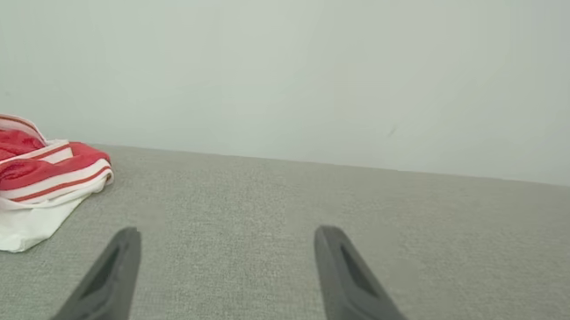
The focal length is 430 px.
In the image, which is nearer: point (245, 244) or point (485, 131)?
point (245, 244)

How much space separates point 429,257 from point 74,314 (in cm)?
30.9

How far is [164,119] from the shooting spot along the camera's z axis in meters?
0.649

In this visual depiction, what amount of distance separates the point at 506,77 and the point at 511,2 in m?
0.102

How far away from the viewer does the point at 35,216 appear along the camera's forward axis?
305mm

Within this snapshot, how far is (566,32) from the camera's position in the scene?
0.668 m

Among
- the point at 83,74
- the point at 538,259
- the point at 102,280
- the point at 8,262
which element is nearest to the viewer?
the point at 102,280

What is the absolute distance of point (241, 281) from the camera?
276 mm

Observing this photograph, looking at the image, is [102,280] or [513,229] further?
[513,229]

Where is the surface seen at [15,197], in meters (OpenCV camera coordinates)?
(-0.209, 0.027, 0.305)

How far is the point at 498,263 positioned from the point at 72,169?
357 millimetres

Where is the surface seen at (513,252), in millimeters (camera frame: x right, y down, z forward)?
(187, 77, 367)

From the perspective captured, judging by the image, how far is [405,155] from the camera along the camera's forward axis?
716mm

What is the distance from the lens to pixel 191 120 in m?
0.655

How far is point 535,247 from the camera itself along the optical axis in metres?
0.379

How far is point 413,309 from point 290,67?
1.441 feet

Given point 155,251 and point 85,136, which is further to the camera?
point 85,136

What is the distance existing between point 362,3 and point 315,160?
229mm

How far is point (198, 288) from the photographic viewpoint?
0.264 meters

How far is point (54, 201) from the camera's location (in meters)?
0.322

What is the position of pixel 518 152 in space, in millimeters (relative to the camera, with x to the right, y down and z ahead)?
(367, -9, 733)

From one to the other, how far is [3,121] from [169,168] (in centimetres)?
18.4

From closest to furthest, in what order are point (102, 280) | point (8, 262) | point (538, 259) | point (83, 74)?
point (102, 280) < point (8, 262) < point (538, 259) < point (83, 74)
